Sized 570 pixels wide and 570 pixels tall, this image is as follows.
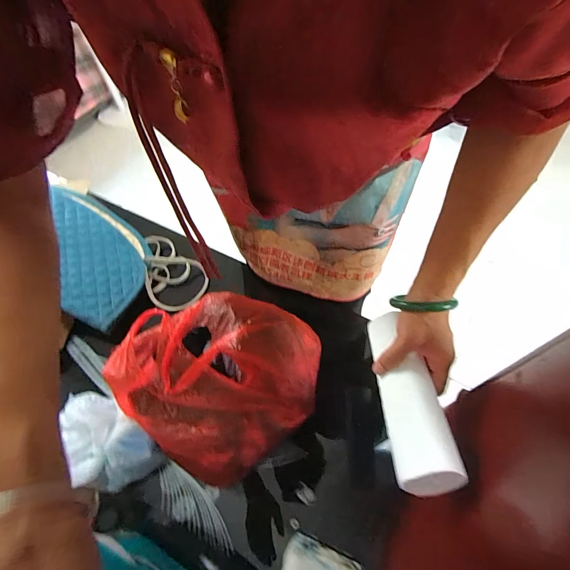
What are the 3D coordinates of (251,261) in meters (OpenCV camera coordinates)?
(-0.071, -0.049, 0.691)

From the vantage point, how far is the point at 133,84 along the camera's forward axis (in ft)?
0.61

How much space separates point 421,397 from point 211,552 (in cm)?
40.0

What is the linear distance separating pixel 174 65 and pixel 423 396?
366mm

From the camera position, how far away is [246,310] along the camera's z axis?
0.53 metres

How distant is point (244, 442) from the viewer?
19.94 inches

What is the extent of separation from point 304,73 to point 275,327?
37.9cm

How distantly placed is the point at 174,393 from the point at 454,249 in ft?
1.46

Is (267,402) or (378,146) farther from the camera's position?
(267,402)

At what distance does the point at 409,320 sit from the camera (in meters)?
0.38

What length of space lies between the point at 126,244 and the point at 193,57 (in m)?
0.65

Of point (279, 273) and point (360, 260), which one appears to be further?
point (279, 273)

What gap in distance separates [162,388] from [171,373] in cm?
2.5

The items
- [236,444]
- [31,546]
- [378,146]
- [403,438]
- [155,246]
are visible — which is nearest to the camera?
[31,546]

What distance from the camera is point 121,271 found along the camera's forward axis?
2.291 ft

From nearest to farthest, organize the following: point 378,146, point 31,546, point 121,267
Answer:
point 31,546
point 378,146
point 121,267

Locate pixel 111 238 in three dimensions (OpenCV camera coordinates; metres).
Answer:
(-0.374, -0.102, 0.714)

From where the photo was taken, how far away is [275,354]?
484 millimetres

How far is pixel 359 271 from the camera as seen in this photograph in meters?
0.61

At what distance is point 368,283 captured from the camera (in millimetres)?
644

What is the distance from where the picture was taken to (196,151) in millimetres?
218

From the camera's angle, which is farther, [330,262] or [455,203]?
[330,262]

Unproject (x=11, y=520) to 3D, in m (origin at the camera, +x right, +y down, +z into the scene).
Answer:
(-0.110, 0.095, 0.133)
